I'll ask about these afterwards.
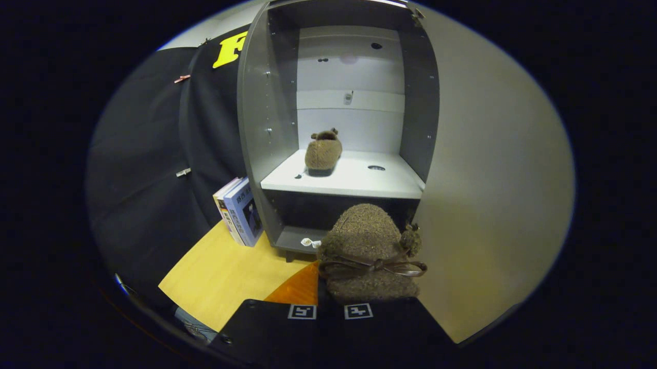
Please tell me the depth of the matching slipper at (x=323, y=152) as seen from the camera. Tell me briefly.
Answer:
Somewhere near 32.1 cm.
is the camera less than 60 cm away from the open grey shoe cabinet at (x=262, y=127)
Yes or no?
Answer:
yes
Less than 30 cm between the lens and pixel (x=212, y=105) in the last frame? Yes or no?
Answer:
no
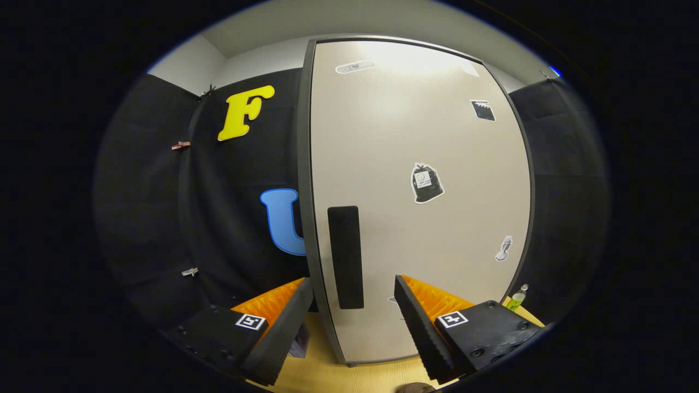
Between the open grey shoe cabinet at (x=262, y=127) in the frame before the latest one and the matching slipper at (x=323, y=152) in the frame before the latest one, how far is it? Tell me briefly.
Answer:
Roughly 13.8 cm in a straight line.
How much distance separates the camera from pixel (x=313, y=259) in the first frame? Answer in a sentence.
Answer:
Pixel (x=313, y=259) in the first frame sits about 47.8 cm away.
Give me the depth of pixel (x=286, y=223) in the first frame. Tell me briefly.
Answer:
Looks like 45.8 cm.
